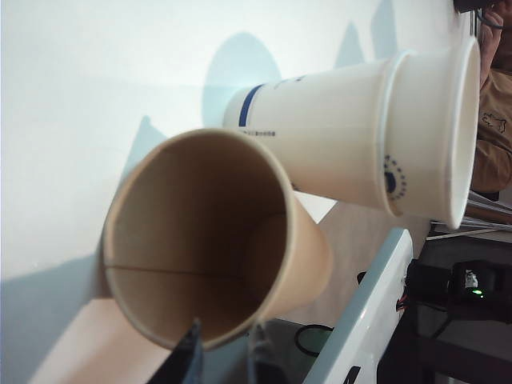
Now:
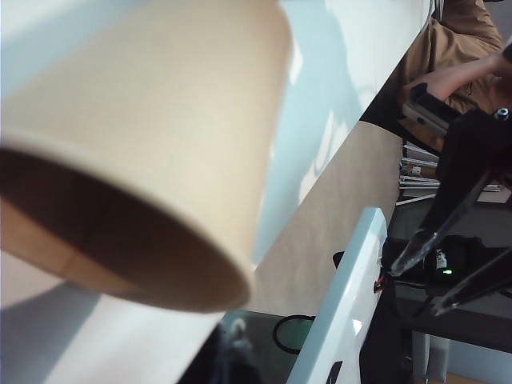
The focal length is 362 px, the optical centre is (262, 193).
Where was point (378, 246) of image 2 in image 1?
[403, 265]
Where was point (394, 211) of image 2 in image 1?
[424, 245]
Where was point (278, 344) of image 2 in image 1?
[299, 346]
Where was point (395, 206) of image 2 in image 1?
[425, 241]
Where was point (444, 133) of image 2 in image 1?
moved
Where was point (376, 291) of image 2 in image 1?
[398, 309]
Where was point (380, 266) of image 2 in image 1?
[404, 285]
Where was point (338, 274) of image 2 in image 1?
[361, 286]
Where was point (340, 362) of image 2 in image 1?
[358, 367]
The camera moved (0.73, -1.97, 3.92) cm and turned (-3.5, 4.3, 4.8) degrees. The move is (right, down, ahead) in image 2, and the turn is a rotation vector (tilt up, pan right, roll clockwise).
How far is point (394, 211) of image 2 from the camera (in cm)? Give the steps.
Match in image 1: (424, 245)
Lens distortion: small
With the camera's turn undone = (424, 245) rotated by (3.5, -4.3, -4.8) degrees = (394, 209)
Disparity in y = 209 − 211 = -2 px, too small to triangulate
Depth by eye ≈ 488.4 cm
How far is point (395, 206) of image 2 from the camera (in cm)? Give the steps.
Match in image 1: (425, 241)
Lens distortion: small
With the camera's turn undone = (425, 241) rotated by (3.5, -4.3, -4.8) degrees = (395, 205)
Disparity in y = 205 − 206 = -1 px, too small to triangulate
Depth by eye ≈ 494.0 cm
